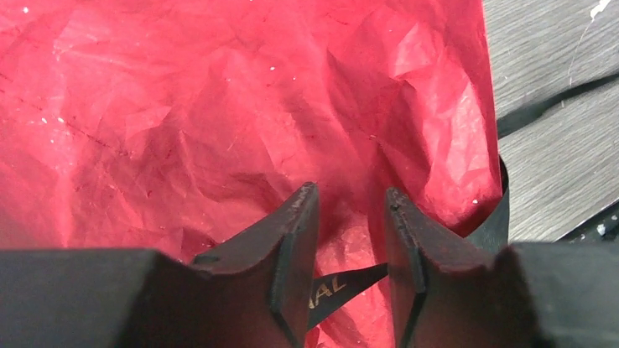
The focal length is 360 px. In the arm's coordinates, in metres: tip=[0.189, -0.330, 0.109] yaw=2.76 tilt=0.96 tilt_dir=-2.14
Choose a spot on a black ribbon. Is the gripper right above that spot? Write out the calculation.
Black ribbon: pixel (336, 287)
Where the gripper would land: (335, 189)
Gap right in the picture ≈ -0.005 m
Gap up in the picture ≈ -0.038 m
Picture right, in the arm's axes = (cos(yaw), sin(yaw)) = (cos(2.76), sin(2.76)) = (-0.928, 0.372)
Picture up, in the arm's axes = (-sin(yaw), cos(yaw)) = (-0.372, -0.928)
Move = gap right · picture right + gap up · picture up = -0.005 · (-0.928, 0.372) + (-0.038) · (-0.372, -0.928) = (0.019, 0.033) m
Target = tip + move = (0.189, -0.330) + (0.019, 0.033) = (0.208, -0.297) m
Distance to move = √(0.019² + 0.033²) = 0.038 m
Lined up (within 0.02 m)? 0.038 ≥ 0.02, so no
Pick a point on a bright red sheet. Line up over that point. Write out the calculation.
Bright red sheet: pixel (226, 73)
Where the gripper would land: (335, 189)
Gap right in the picture ≈ -0.051 m
Gap up in the picture ≈ 0.051 m
Picture right, in the arm's axes = (cos(yaw), sin(yaw)) = (cos(2.76), sin(2.76)) = (-0.928, 0.372)
Picture up, in the arm's axes = (-sin(yaw), cos(yaw)) = (-0.372, -0.928)
Move = gap right · picture right + gap up · picture up = -0.051 · (-0.928, 0.372) + 0.051 · (-0.372, -0.928) = (0.028, -0.066) m
Target = tip + move = (0.189, -0.330) + (0.028, -0.066) = (0.217, -0.396) m
Distance to move = √(0.028² + (-0.066)²) = 0.072 m
Lined up already (within 0.02 m)? 0.072 ≥ 0.02, so no
